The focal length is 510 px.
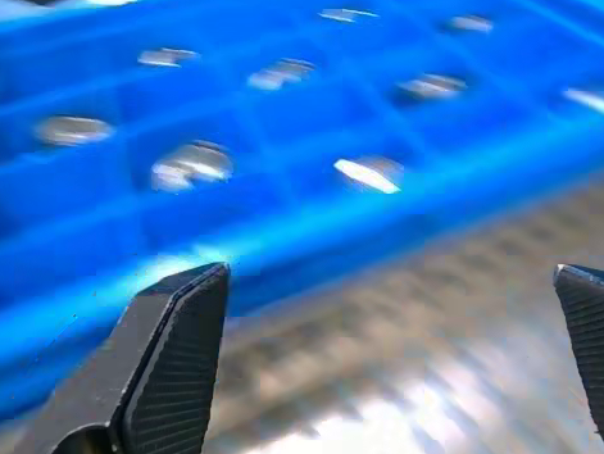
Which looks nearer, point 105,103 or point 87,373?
point 87,373

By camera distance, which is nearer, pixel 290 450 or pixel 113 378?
pixel 113 378

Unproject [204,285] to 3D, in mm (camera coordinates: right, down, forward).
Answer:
(-17, 10, 89)

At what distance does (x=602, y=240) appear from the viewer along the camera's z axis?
0.186m

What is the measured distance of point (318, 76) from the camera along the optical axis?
0.243 meters

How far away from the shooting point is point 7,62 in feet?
0.805

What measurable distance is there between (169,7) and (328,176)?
140 millimetres

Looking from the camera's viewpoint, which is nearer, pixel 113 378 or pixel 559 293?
pixel 113 378

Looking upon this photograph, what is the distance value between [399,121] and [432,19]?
0.297ft

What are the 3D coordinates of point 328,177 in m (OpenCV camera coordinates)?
(0.010, -0.019, 0.195)

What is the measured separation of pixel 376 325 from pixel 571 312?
0.088 metres

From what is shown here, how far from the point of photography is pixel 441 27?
0.851 feet

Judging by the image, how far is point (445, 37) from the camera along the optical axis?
0.827 ft

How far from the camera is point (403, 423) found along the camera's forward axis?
6.18 inches

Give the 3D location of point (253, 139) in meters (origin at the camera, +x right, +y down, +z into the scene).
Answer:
(-0.021, -0.037, 0.214)

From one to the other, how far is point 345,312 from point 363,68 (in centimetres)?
12.5

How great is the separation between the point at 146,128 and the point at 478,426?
18.0 centimetres

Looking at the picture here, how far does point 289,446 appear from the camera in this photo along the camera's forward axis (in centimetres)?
15.6

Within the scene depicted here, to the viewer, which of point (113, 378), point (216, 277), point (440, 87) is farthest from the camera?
point (440, 87)

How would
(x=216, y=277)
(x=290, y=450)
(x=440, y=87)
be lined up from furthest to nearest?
(x=440, y=87) > (x=290, y=450) > (x=216, y=277)

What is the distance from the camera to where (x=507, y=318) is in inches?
6.90

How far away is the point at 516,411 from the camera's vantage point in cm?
15.6

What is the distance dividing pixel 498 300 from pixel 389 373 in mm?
49
